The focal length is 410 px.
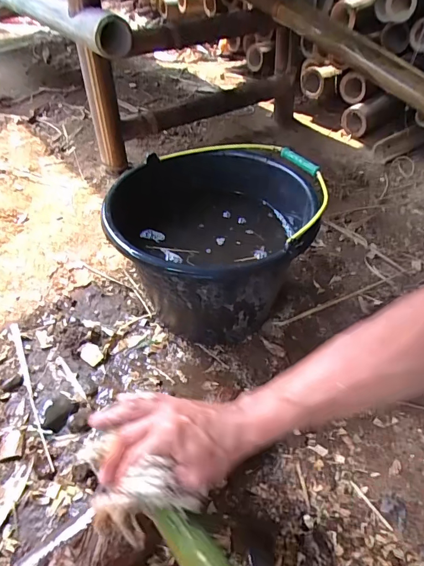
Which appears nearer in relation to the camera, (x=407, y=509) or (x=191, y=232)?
(x=407, y=509)

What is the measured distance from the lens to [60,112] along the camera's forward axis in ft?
3.750

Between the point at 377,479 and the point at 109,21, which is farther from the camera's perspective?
the point at 109,21

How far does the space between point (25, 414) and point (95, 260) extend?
0.974 feet

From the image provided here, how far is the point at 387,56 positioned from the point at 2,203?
0.801m

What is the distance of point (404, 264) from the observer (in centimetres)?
74.6

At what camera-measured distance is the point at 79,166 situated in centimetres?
95.8

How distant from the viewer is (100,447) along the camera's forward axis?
408 millimetres

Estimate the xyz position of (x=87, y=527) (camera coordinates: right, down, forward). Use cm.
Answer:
(-11.3, 22.1, 36.8)

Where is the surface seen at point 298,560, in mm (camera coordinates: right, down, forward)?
(88, 281, 411)

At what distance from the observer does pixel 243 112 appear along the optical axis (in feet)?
3.711

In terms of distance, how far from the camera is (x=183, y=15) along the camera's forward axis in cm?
144.0

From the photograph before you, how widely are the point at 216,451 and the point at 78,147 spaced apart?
0.885 meters

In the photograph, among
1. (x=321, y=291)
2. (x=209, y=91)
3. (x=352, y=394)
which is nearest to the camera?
(x=352, y=394)

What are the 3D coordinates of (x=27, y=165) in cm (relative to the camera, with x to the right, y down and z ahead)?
(-43.4, -27.7, 95.6)

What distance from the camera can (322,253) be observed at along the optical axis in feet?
2.454

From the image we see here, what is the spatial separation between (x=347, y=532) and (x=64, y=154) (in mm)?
957

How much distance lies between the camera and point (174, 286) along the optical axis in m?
0.495

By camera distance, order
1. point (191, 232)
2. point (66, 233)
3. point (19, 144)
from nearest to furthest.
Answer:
point (191, 232) < point (66, 233) < point (19, 144)

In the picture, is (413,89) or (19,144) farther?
(19,144)

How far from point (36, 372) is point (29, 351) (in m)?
0.044

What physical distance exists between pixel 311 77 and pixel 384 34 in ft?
0.671

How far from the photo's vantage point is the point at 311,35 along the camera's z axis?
83.3 centimetres
